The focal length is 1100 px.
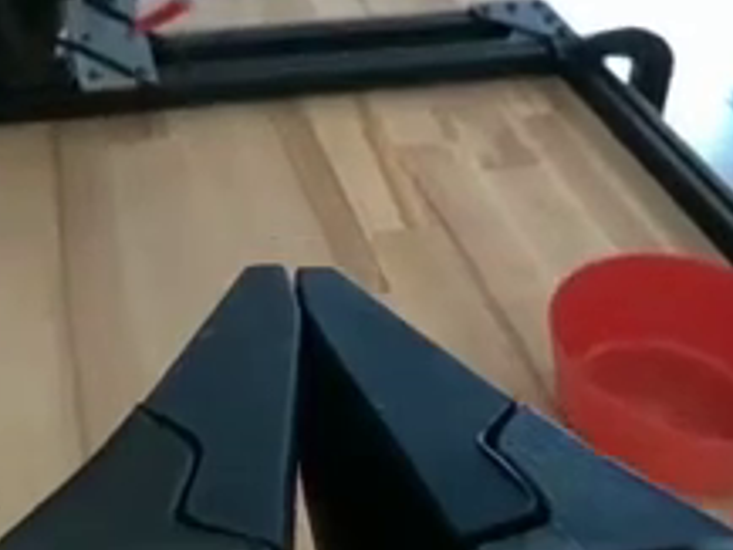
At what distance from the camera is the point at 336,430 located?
3.52 inches

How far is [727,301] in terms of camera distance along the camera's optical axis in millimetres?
541

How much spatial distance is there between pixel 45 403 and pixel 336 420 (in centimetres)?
43.6

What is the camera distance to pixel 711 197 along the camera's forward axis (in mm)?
648

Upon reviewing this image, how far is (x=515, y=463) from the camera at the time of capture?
2.83 inches

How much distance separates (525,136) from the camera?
713mm

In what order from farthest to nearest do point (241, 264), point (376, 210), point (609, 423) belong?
point (376, 210)
point (241, 264)
point (609, 423)

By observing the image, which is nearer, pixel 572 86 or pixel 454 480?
pixel 454 480

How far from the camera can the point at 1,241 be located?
23.04 inches

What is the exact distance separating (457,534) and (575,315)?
18.84 inches

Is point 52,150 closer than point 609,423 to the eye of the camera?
No

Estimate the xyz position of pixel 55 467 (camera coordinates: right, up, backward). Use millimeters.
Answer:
(-133, -82, -469)

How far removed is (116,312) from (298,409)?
19.00 inches

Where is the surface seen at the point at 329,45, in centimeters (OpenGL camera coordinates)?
(-2.7, 16.2, -76.7)

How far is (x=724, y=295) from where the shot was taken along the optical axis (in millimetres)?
541

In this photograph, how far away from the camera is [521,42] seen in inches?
30.64

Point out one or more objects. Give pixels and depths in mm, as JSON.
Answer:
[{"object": "red bowl", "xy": [690, 366], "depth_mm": 553}]

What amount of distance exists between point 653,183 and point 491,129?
104 mm
